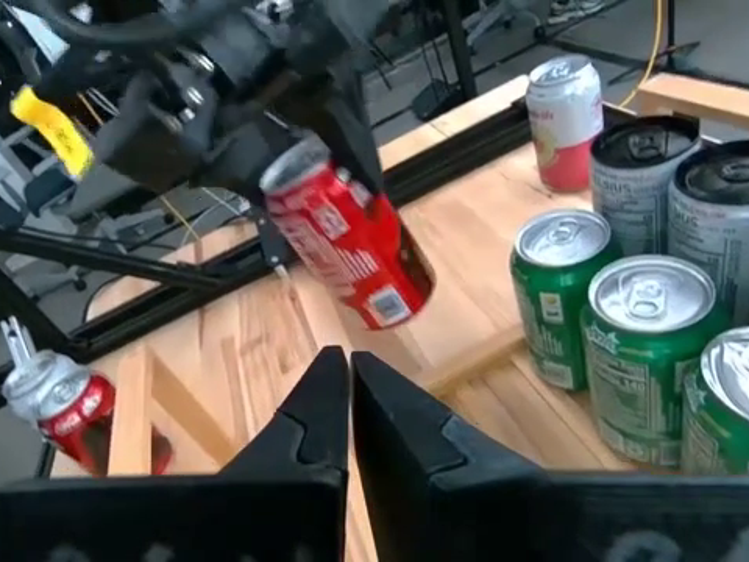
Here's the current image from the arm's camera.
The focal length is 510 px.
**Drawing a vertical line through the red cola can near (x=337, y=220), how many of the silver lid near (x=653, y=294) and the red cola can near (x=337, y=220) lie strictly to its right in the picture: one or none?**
one

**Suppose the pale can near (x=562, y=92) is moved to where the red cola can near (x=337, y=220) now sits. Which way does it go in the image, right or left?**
left

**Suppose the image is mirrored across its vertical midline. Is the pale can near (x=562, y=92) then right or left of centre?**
left

